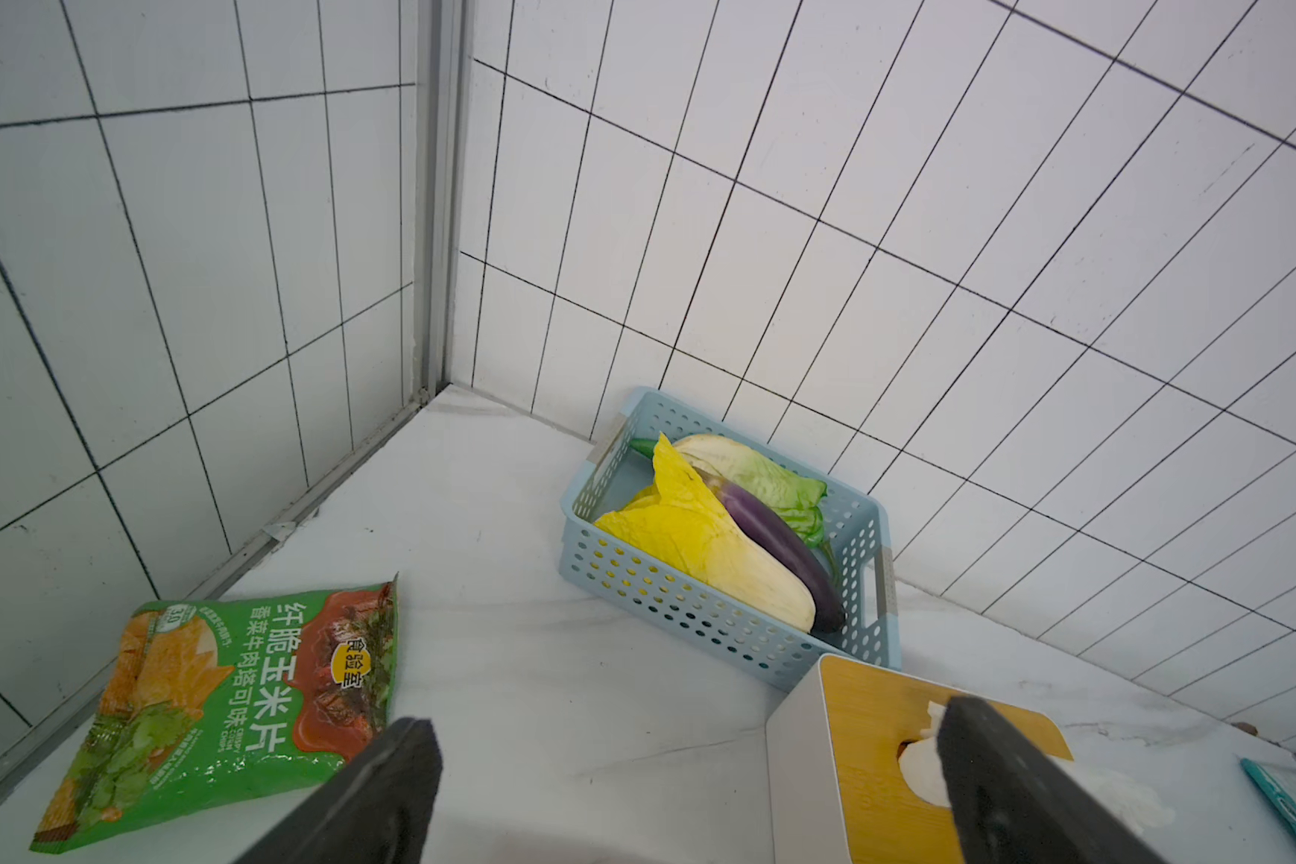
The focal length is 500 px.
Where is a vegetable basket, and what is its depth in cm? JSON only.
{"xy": [602, 563], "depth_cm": 41.0}
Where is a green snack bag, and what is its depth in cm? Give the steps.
Location: (244, 697)
Edges: (182, 603), (235, 801)
Size in the image = √((235 - 182)² + (801 - 603)²) = 205 px
Actual size ≈ 11.9 cm
Depth = focal length × actual size / size in the image = 500 × 11.9 / 205 = 29.0 cm
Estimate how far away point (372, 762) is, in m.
0.08
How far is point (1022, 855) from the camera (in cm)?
6.9
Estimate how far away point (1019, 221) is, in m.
0.41
